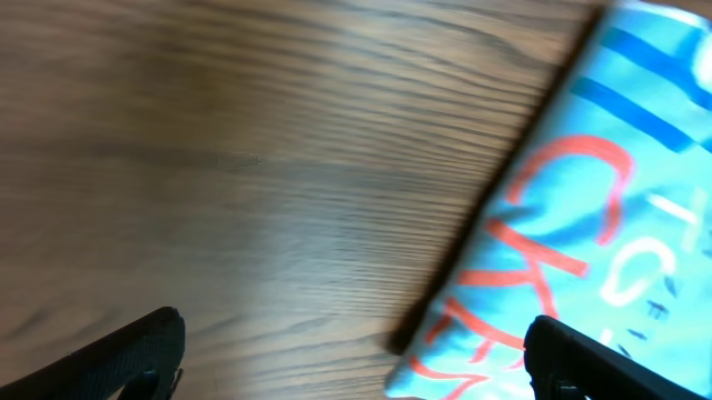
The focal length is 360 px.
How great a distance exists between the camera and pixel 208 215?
0.169 metres

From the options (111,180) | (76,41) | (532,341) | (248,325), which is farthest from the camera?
(248,325)

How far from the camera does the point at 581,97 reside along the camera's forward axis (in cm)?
16.7

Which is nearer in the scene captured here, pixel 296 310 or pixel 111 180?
pixel 111 180

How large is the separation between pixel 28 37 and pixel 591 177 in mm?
247

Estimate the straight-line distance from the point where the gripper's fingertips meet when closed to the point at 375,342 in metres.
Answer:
0.135

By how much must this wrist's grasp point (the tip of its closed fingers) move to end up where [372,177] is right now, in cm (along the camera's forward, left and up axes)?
(7.7, -0.8, 4.5)

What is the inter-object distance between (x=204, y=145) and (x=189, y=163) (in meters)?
0.011

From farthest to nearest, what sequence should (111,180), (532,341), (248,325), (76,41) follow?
(248,325) → (111,180) → (76,41) → (532,341)

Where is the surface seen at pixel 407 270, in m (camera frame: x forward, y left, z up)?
(0.200, -0.027, -0.038)

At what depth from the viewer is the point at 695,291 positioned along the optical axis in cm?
22.8

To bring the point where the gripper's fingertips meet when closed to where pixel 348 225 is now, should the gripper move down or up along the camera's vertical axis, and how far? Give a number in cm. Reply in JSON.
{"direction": "up", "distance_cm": 2.2}

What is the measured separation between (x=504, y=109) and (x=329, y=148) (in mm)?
83

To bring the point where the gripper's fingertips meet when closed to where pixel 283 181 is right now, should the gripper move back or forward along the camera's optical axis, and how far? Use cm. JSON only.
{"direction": "forward", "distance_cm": 7.2}

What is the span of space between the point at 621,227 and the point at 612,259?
0.065ft

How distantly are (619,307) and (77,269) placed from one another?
29.7cm

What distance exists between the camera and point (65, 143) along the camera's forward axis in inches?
5.79

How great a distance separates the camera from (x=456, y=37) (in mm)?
151

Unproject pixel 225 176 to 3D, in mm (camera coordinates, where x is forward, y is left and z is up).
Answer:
(162, 60, 11)

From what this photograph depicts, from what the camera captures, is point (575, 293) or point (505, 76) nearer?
point (505, 76)

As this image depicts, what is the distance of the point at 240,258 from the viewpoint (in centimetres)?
18.1

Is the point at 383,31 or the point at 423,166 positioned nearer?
the point at 383,31

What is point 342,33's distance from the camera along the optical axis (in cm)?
14.4

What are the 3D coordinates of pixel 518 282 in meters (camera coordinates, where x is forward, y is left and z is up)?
(0.194, -0.087, -0.044)

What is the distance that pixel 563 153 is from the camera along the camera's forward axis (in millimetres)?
175

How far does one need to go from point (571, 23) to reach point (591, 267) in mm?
128

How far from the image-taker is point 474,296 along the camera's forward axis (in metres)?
0.197
